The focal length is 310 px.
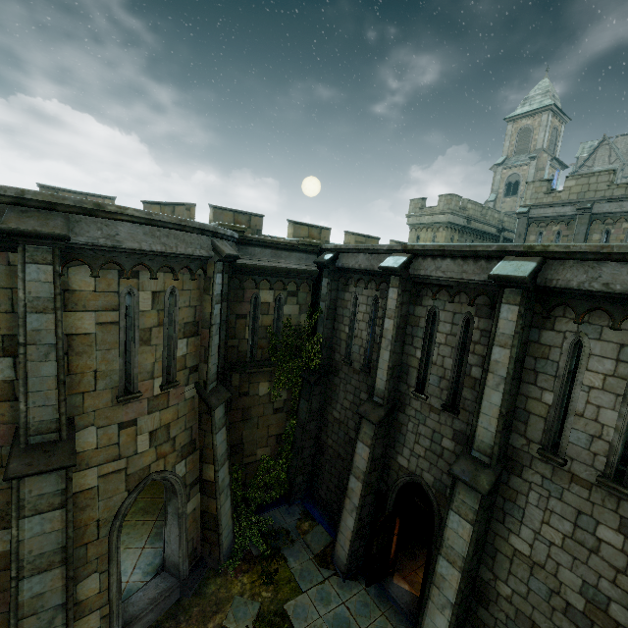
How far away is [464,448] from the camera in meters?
7.43

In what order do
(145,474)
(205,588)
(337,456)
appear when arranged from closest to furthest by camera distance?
(145,474), (205,588), (337,456)

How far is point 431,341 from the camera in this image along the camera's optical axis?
29.2 feet

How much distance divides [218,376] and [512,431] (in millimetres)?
7914

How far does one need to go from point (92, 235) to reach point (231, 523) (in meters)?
9.56

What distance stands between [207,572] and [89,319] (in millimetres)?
8638

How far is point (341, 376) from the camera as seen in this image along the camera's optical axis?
465 inches

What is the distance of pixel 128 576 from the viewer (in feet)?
30.7

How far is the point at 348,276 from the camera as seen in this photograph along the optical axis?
1147 centimetres

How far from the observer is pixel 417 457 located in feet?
29.3

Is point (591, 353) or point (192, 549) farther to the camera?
point (192, 549)

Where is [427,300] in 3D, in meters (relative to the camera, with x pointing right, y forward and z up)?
(3.17, 8.78, 0.37)

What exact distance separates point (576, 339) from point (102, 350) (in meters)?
9.67

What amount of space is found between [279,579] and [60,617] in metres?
5.60

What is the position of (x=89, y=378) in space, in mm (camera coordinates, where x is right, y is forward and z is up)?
(-4792, 6711, -1374)

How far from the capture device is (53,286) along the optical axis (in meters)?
5.82

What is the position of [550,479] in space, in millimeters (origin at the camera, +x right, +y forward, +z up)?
(4811, 6375, -3357)

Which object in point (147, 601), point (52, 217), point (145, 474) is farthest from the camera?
point (147, 601)

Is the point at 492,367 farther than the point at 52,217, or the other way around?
the point at 492,367

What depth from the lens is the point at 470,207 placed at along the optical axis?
987 inches

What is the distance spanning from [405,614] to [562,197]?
22106 millimetres

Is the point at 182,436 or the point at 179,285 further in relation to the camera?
the point at 182,436

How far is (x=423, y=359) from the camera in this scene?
8906mm
